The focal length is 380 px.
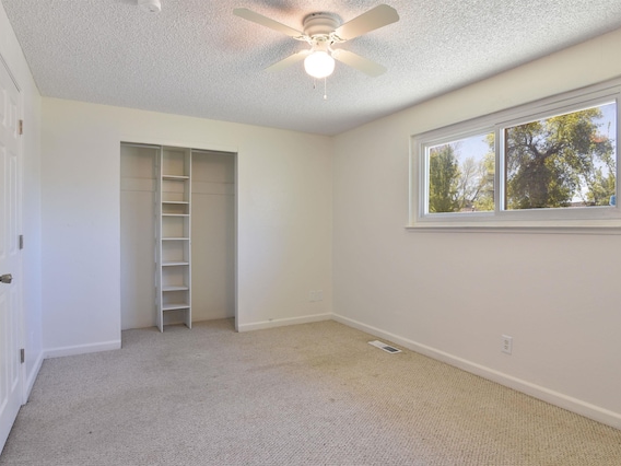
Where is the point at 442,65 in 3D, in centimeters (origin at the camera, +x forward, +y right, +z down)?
(268, 95, -120)

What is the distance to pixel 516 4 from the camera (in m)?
1.95

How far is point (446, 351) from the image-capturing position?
326cm

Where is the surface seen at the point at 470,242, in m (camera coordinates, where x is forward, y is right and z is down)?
(3.06, 1.32, 0.08)

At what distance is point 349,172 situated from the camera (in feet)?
14.9

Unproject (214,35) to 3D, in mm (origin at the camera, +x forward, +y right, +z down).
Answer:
(2321, -580, -1202)

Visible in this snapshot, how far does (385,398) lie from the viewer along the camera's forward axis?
8.43 feet

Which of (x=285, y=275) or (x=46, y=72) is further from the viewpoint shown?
(x=285, y=275)

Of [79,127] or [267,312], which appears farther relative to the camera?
[267,312]

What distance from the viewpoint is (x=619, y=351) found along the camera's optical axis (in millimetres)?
2149

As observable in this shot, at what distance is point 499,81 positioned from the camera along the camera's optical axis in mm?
2824

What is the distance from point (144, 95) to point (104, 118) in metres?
0.59

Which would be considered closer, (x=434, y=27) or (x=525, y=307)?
(x=434, y=27)

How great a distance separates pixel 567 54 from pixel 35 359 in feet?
14.6

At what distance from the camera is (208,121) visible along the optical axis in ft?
13.7

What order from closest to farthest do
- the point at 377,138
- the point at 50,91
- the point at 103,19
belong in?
the point at 103,19 → the point at 50,91 → the point at 377,138

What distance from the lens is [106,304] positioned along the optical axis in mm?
3715

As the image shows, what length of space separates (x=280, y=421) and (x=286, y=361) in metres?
1.02

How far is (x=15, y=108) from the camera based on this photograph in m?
2.42

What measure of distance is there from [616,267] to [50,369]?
4.16 metres

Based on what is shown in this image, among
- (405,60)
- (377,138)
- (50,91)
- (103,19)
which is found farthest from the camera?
(377,138)

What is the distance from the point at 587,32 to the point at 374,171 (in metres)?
2.21

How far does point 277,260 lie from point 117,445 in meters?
2.70
